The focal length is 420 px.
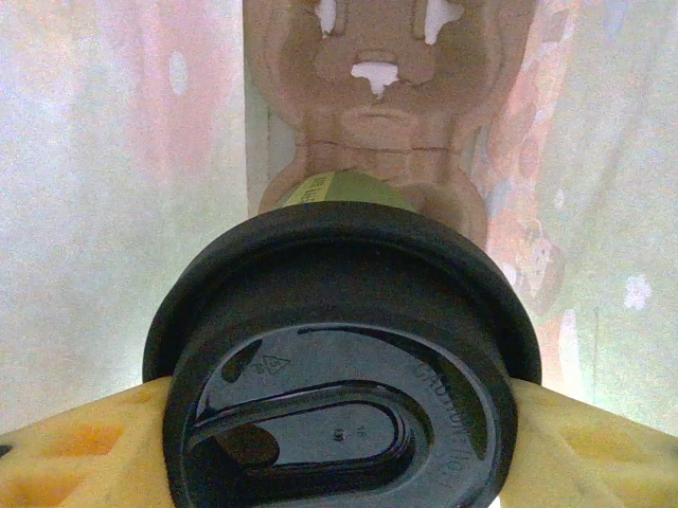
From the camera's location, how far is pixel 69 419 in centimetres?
7.2

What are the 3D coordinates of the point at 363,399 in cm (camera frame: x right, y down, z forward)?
(0.5, 2.8, 8.0)

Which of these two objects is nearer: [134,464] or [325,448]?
[134,464]

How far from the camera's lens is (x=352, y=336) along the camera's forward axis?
0.075 metres

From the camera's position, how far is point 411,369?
7.8 cm

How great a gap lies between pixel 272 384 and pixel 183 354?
1.8 cm

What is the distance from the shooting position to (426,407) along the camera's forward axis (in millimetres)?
81

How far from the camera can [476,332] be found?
75 mm

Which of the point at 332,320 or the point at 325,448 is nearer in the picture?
the point at 332,320

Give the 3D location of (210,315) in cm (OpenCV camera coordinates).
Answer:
(-2.3, 1.1, 7.7)

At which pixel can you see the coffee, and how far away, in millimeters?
[339,318], 68 millimeters

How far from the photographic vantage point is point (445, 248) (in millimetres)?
80

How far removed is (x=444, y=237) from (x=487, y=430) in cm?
3.8

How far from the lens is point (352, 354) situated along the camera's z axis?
0.253 ft

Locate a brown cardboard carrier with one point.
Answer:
[370, 106]

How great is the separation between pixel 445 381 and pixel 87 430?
6.4 centimetres

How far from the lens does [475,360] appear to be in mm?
71

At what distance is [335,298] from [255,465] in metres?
0.049
